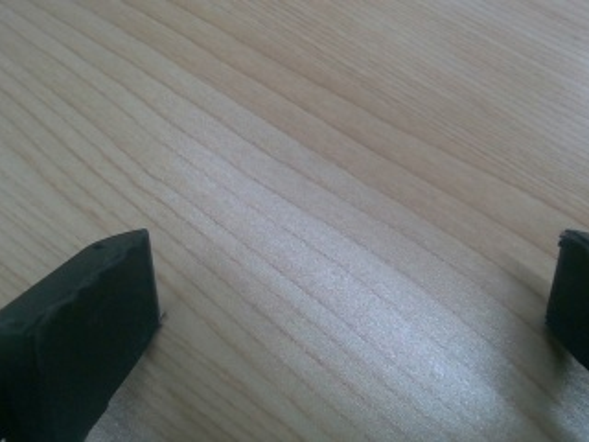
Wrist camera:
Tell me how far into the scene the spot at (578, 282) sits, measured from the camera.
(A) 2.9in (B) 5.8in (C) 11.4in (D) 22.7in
(A) 2.9in
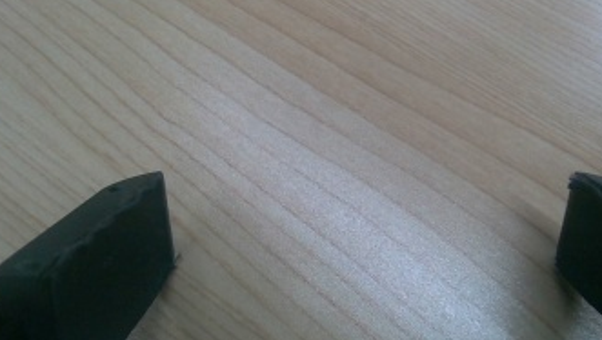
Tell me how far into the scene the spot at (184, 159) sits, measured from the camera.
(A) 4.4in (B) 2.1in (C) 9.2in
(A) 4.4in
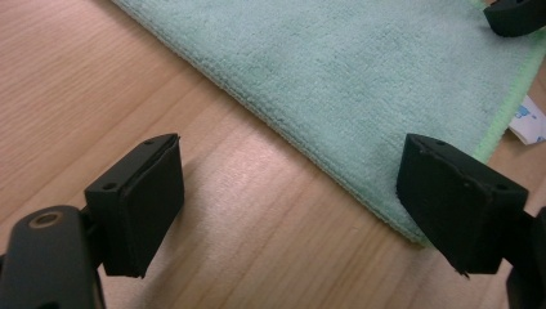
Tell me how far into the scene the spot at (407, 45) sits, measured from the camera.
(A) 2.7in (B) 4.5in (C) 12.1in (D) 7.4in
(B) 4.5in
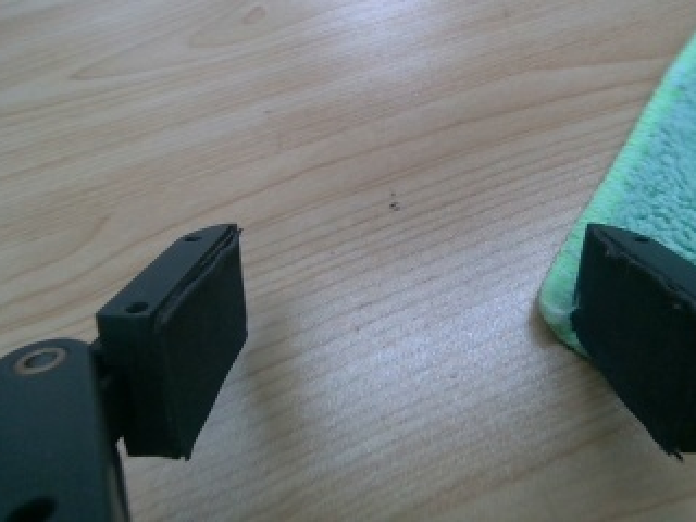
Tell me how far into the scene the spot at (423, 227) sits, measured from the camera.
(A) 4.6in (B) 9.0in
(A) 4.6in
